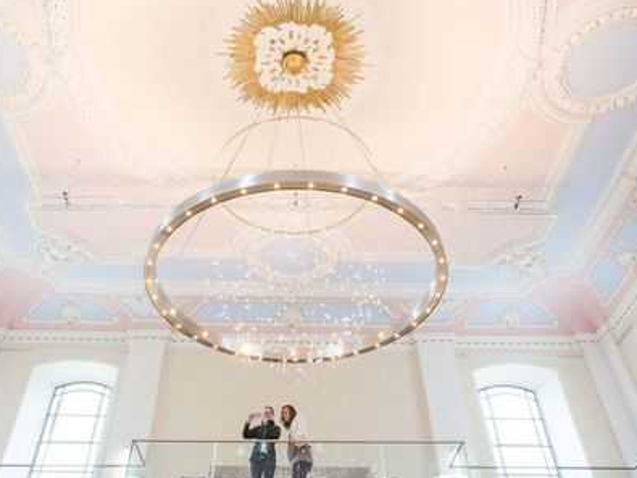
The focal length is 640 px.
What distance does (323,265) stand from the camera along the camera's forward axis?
12.7m

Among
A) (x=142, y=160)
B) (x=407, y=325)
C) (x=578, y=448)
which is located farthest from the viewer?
(x=578, y=448)

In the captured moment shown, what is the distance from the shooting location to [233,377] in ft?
42.8

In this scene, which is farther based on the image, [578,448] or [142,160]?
[578,448]

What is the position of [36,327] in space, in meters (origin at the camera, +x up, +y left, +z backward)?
(-1.86, 5.96, -13.29)

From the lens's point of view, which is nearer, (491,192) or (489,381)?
(491,192)

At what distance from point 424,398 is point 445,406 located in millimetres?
465

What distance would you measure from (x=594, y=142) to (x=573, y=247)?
2.54m

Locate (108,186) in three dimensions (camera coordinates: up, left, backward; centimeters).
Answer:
(90, 361, -1093)

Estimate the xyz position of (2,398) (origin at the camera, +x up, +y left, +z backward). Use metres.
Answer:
(-3.14, 6.25, -12.39)

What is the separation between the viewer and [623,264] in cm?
1203

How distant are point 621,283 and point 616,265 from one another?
48 cm

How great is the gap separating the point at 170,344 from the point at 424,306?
7.10 metres

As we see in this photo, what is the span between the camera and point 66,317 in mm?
13260

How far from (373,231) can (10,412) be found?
25.7 ft

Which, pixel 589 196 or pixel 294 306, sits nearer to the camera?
pixel 589 196

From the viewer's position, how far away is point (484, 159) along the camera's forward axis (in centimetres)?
1066

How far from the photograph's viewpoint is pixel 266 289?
42.9ft

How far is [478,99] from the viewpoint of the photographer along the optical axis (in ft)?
32.2

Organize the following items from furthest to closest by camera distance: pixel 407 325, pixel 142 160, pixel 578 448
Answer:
pixel 578 448
pixel 142 160
pixel 407 325

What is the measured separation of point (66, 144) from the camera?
10.2 metres

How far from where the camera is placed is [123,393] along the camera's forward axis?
40.6 ft

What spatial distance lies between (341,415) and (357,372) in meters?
1.01
